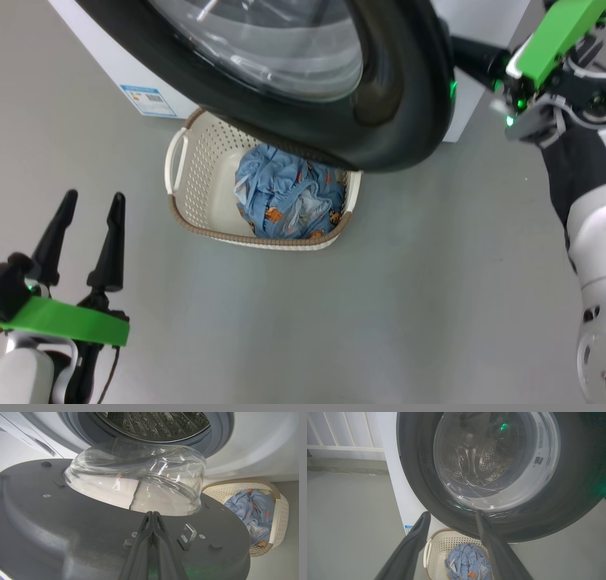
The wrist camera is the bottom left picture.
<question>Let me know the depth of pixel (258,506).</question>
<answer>Around 360 millimeters.</answer>
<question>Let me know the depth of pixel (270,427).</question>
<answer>Around 143 millimeters.</answer>
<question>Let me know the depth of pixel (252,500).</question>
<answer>Around 383 millimeters.</answer>
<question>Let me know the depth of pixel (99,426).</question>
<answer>Around 286 millimeters.</answer>
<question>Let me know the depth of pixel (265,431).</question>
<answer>Around 153 millimeters.</answer>
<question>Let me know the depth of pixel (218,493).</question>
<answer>Around 509 millimeters.</answer>
